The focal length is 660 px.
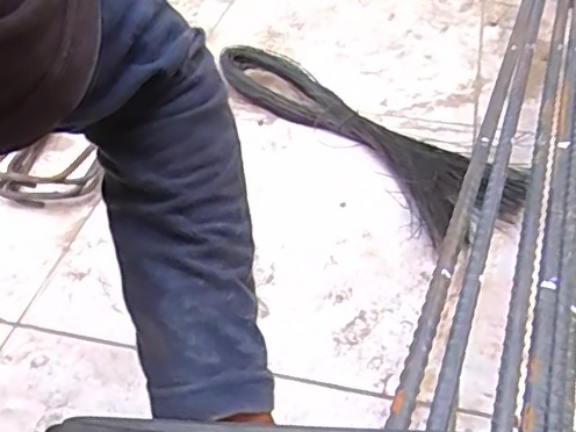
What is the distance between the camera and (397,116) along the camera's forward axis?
0.84 metres

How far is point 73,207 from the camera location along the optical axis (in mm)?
733

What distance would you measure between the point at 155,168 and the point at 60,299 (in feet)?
1.22

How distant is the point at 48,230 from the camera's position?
718mm

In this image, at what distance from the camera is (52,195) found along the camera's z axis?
730 mm

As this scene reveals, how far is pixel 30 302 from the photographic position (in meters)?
0.64

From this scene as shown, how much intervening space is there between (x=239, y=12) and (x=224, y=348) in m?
0.90

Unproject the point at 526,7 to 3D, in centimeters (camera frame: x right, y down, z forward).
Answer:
(24.3, -21.2, 66.9)

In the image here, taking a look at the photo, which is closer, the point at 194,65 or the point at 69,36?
the point at 69,36

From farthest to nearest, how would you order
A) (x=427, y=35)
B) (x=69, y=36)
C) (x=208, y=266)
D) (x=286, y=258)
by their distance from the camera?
(x=427, y=35)
(x=286, y=258)
(x=208, y=266)
(x=69, y=36)

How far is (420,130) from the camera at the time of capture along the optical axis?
32.05 inches

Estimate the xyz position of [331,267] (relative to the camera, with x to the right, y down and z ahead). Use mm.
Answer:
(43, 51, 658)

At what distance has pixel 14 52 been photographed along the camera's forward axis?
239 mm

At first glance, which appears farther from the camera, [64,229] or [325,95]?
[325,95]

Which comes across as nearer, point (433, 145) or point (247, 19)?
point (433, 145)

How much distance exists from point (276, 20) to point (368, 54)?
190mm

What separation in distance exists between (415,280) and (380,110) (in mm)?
297

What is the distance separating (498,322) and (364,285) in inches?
5.08

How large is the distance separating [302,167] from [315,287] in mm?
189

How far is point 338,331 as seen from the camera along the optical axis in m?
0.60

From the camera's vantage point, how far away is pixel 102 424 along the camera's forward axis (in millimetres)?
309

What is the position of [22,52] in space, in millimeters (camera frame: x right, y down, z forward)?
(-97, -59, 242)

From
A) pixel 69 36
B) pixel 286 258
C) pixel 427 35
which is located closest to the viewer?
pixel 69 36
